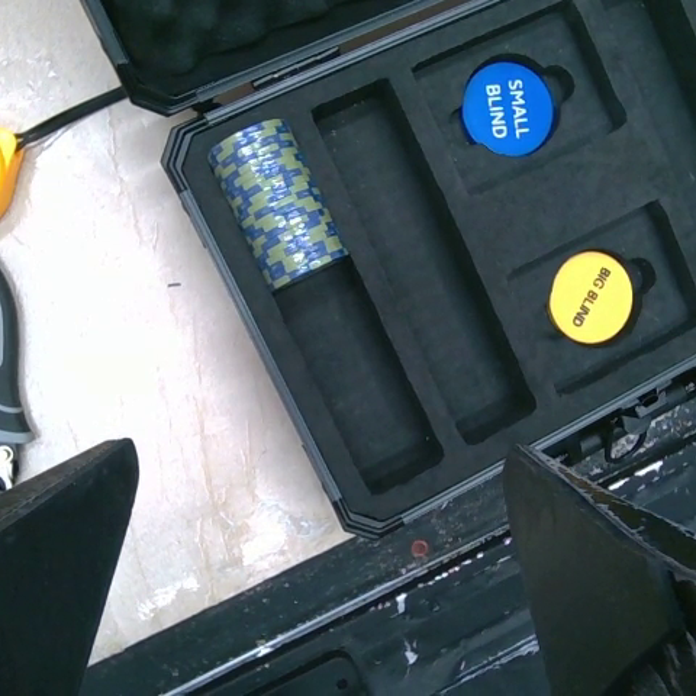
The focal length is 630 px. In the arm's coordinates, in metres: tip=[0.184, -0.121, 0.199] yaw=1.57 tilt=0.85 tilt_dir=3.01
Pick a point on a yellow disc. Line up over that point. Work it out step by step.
Yellow disc: pixel (592, 289)
Going straight down, the gripper lands at: (286, 404)
Gap right in the picture ≈ 0.159 m
Gap up in the picture ≈ 0.058 m
Picture right, in the arm's axes = (cos(yaw), sin(yaw)) = (cos(1.57), sin(1.57)) = (0.001, 1.000)
Picture up, in the arm's axes = (-sin(yaw), cos(yaw)) = (-1.000, 0.001)
Move = gap right · picture right + gap up · picture up = 0.159 · (0.001, 1.000) + 0.058 · (-1.000, 0.001) = (-0.058, 0.159) m
Goal = tip + move = (0.184, -0.121) + (-0.058, 0.159) = (0.126, 0.038) m
Length of the move = √((-0.058)² + 0.159²) = 0.169 m
Lined up to begin with (within 0.02 m)? 0.169 ≥ 0.02, so no
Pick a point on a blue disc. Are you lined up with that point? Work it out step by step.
Blue disc: pixel (506, 102)
Going straight down, the gripper lands at: (286, 404)
Gap right in the picture ≈ 0.110 m
Gap up in the picture ≈ 0.151 m
Picture right, in the arm's axes = (cos(yaw), sin(yaw)) = (cos(1.57), sin(1.57)) = (0.001, 1.000)
Picture up, in the arm's axes = (-sin(yaw), cos(yaw)) = (-1.000, 0.001)
Move = gap right · picture right + gap up · picture up = 0.110 · (0.001, 1.000) + 0.151 · (-1.000, 0.001) = (-0.151, 0.110) m
Goal = tip + move = (0.184, -0.121) + (-0.151, 0.110) = (0.033, -0.011) m
Length of the move = √((-0.151)² + 0.110²) = 0.187 m
Lined up (within 0.02 m)? 0.187 ≥ 0.02, so no
